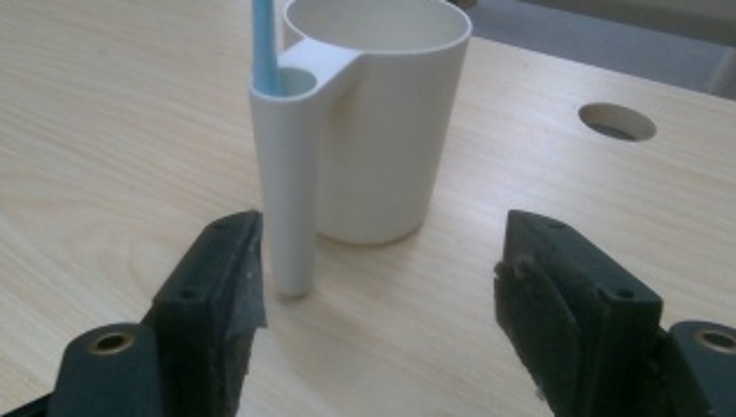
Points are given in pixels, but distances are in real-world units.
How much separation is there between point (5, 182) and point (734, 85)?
1.603m

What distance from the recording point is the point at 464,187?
283mm

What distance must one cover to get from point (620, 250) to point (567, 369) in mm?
199

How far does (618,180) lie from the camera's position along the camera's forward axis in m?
0.299

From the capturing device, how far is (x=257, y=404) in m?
0.178

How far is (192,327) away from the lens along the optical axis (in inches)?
2.67

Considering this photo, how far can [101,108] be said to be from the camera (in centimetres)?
31.6

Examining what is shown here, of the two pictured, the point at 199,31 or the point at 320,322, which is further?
the point at 199,31

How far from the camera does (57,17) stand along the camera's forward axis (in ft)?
1.373

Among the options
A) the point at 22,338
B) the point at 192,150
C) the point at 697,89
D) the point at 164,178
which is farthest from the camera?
the point at 697,89

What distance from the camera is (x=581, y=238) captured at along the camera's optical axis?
0.088 meters

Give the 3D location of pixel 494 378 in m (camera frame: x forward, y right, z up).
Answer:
(0.194, 0.048, -0.065)

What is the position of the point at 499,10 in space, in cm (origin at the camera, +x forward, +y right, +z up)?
(212.9, 53.9, 81.7)

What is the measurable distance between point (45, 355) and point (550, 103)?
334 millimetres

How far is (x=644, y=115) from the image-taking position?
1.187ft

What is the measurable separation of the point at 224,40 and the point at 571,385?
393 mm

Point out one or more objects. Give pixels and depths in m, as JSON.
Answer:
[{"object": "thin blue stick", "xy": [259, 8], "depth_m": 0.140}]

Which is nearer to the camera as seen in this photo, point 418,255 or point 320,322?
point 320,322
